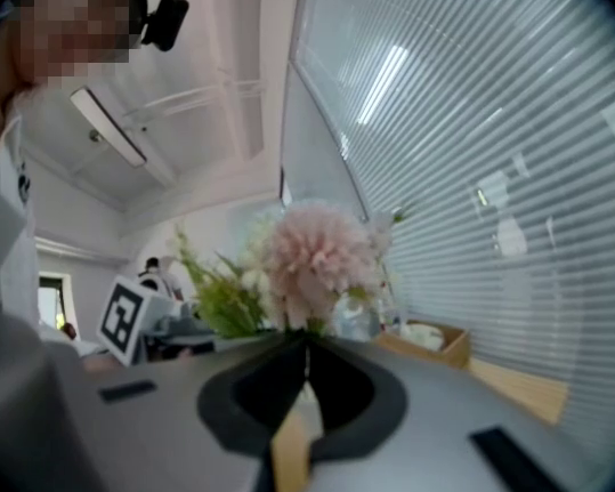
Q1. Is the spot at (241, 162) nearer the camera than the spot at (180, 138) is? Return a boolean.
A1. False

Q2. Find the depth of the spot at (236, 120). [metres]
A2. About 2.13 m.

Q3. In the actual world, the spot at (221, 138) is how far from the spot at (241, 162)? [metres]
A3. About 0.59 m.

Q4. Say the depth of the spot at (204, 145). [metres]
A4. About 2.50 m.

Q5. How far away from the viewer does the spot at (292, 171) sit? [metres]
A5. About 1.54 m.

